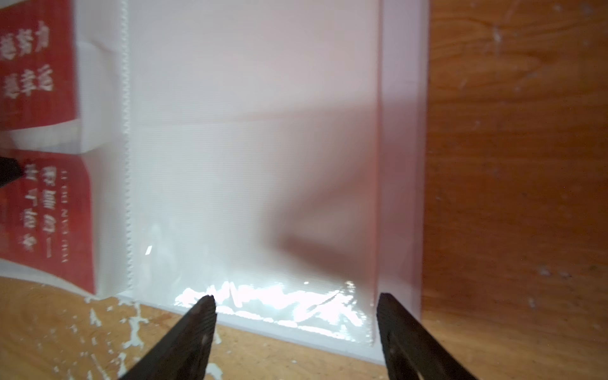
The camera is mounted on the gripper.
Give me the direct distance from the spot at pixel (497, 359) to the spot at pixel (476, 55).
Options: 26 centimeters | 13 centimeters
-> 13 centimeters
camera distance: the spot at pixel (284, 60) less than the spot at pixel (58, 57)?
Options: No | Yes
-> Yes
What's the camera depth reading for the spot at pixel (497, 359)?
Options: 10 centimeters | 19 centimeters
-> 10 centimeters
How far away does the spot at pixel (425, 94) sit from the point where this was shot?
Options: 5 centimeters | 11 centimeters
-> 11 centimeters
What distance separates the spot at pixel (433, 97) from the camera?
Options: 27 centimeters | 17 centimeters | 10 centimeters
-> 10 centimeters
